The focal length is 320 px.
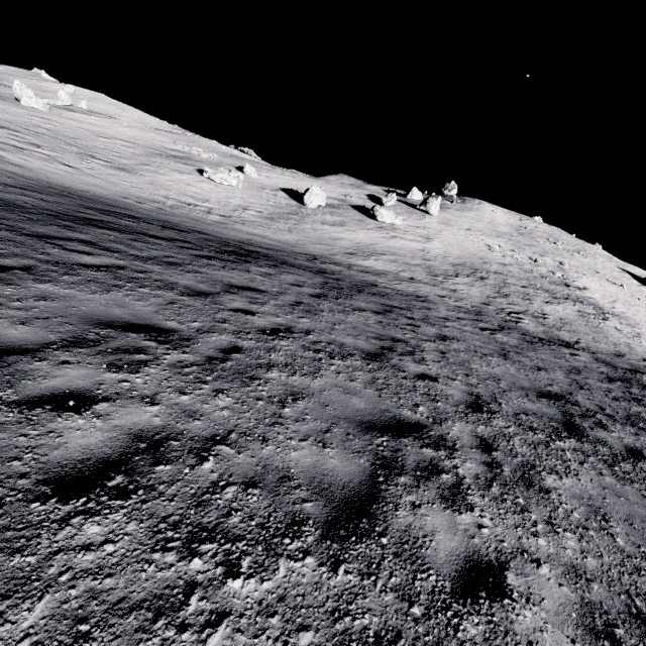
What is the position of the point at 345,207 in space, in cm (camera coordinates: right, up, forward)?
(256, 1305, 3647)

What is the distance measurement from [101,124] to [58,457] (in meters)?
49.6

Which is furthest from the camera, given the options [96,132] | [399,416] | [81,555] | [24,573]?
[96,132]

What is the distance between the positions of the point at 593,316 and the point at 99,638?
2935cm

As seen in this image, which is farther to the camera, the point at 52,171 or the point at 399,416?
the point at 52,171

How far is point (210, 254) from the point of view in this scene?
37.7ft

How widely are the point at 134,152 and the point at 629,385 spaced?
130 feet

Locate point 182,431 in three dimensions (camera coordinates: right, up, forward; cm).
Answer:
(-142, -109, 325)

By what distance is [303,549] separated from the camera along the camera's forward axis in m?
2.49

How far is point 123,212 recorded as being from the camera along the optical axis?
1465 centimetres

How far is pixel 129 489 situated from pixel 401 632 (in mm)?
2207

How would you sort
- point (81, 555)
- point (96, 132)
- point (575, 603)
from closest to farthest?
point (81, 555) → point (575, 603) → point (96, 132)

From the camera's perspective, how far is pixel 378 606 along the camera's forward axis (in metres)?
2.28

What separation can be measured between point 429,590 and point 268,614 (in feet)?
4.16

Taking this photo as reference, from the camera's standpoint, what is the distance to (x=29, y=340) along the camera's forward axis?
3855 mm

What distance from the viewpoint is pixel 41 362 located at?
3559 mm

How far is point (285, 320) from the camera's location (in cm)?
733

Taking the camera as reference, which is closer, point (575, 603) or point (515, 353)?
point (575, 603)

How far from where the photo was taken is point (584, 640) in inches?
98.3

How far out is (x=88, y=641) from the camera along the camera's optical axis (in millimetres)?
1686

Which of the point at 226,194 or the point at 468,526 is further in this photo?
the point at 226,194

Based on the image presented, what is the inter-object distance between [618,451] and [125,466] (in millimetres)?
8005

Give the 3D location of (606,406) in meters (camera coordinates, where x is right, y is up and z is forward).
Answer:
(7.40, -2.18, 8.45)
